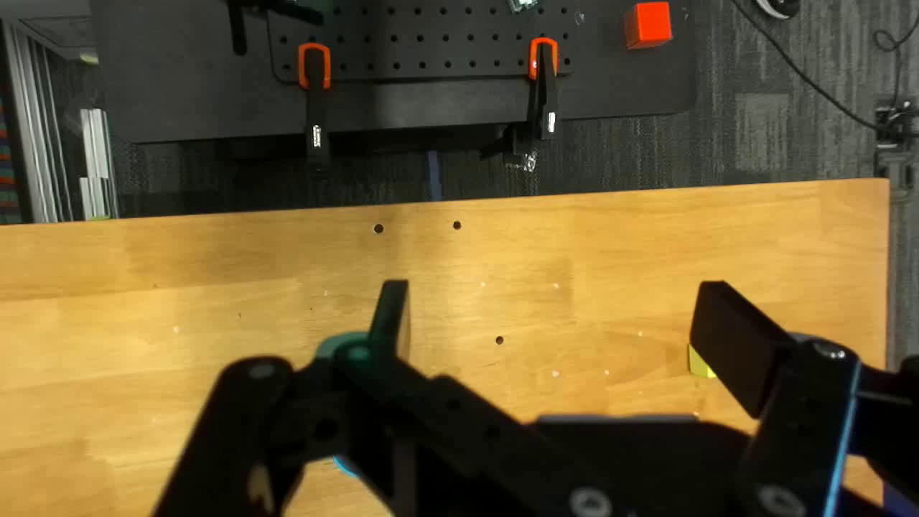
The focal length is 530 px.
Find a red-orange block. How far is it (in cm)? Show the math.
Position in the image: (649, 31)
Edges: (625, 26), (670, 23)
Size in the image = sqrt((670 - 625)^2 + (26 - 23)^2) = 45 px
True size ≈ 4.9 cm
Distance = focal length * true size / size in the image = 530 * 4.9 / 45 = 57.7 cm
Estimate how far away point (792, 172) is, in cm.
169.1
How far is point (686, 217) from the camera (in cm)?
63.9
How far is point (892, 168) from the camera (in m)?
1.774
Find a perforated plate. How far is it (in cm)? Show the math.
Position in the image: (397, 40)
Edges: (272, 42), (575, 36)
Size in the image = sqrt((575 - 272)^2 + (42 - 36)^2) = 303 px
True size ≈ 32.1 cm
Distance = focal length * true size / size in the image = 530 * 32.1 / 303 = 56.1 cm
